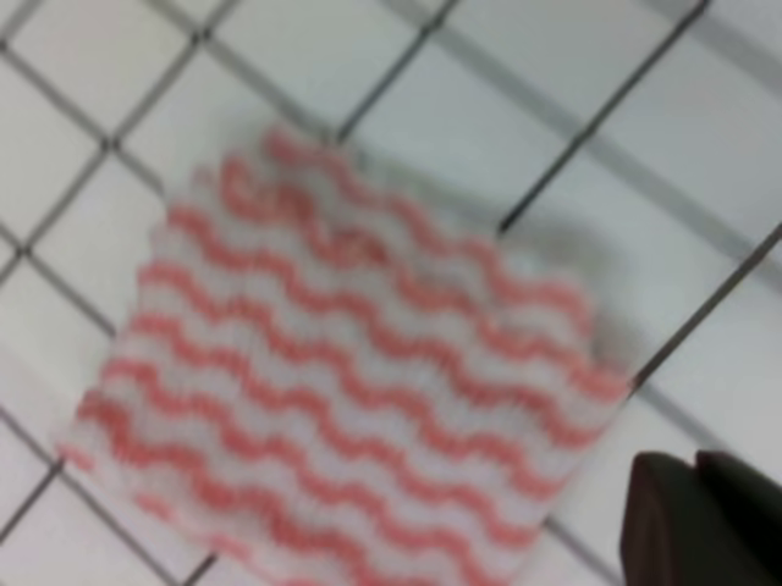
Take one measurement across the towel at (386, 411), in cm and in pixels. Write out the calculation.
Actual size ≈ 13.8 cm
Opposite edges: (144, 266), (549, 510)
Size in the image = √((549 − 144)² + (510 − 266)²) = 473 px
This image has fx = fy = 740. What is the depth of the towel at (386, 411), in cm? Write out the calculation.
Distance = focal length × actual size / size in the image = 740 × 13.8 / 473 = 21.6 cm
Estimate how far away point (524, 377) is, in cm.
21.1
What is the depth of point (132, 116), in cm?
22.8
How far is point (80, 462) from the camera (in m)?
0.228
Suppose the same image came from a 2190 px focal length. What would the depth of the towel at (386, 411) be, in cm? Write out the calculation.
Distance = focal length × actual size / size in the image = 2190 × 13.8 / 473 = 63.9 cm
